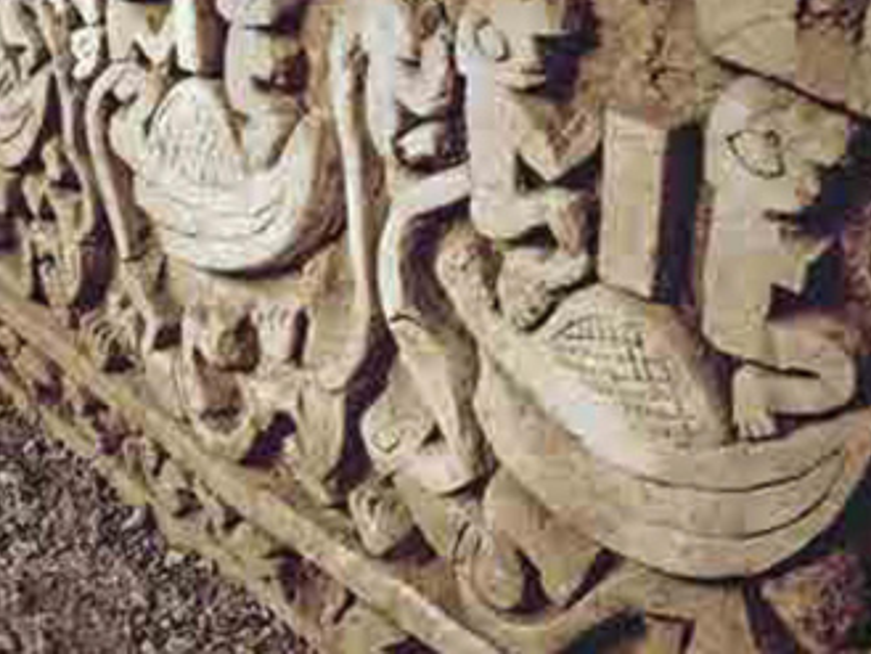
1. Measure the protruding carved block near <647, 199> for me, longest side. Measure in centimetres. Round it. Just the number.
18
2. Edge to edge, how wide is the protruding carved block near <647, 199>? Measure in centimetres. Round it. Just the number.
8
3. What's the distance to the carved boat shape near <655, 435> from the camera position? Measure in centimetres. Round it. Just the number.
215
